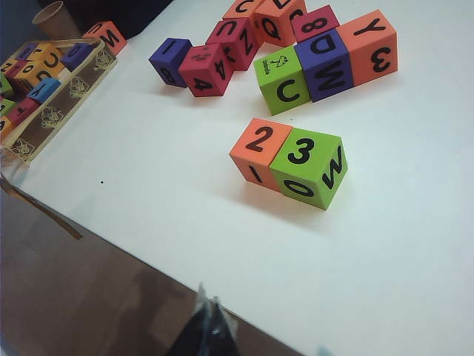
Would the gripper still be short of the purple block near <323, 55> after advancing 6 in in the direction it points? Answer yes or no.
yes
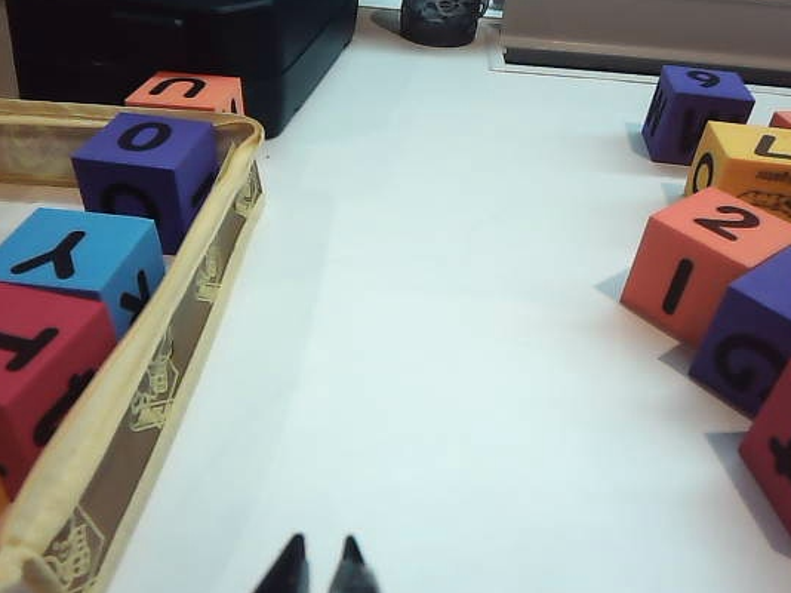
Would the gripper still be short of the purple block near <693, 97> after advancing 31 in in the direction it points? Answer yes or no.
no
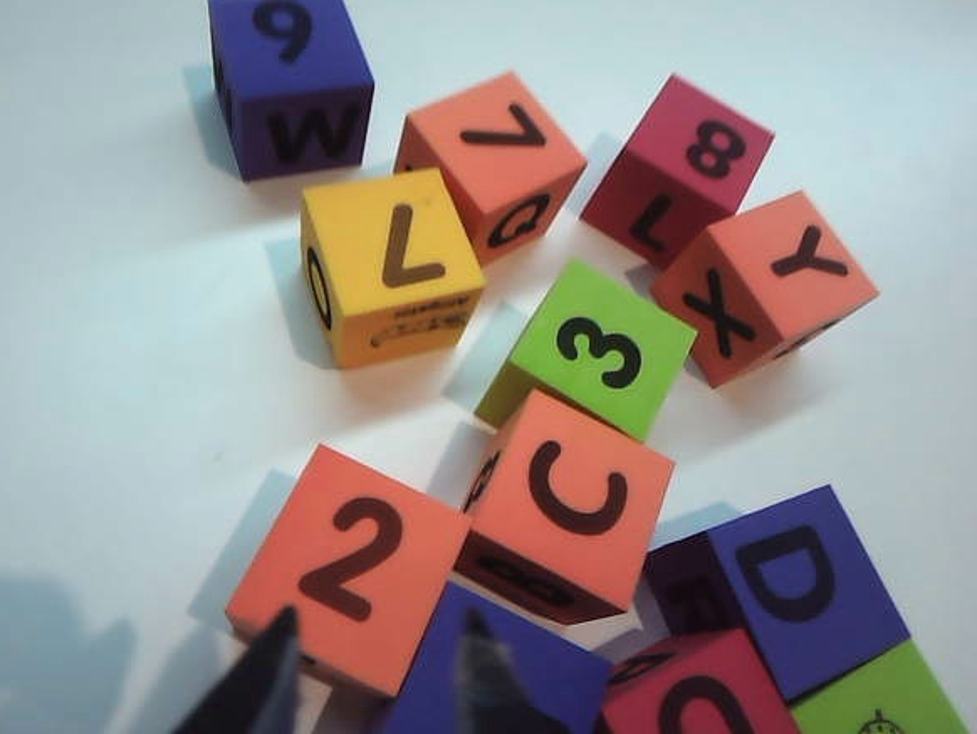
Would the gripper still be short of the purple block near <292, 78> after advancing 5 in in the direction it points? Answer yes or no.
yes
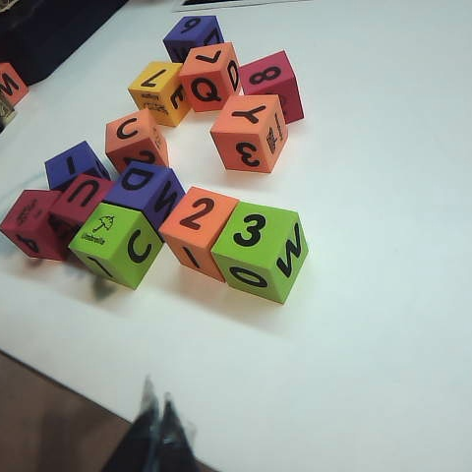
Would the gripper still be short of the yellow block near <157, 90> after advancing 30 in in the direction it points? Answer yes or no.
no
